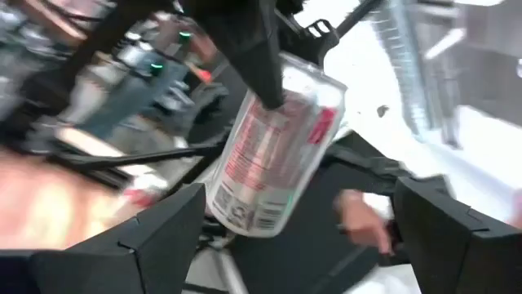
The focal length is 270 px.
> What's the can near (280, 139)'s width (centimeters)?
It's about 5.9 cm across.
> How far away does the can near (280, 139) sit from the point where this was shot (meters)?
That's 0.156 m.
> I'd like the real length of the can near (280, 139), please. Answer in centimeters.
I'd guess 11.4 cm.
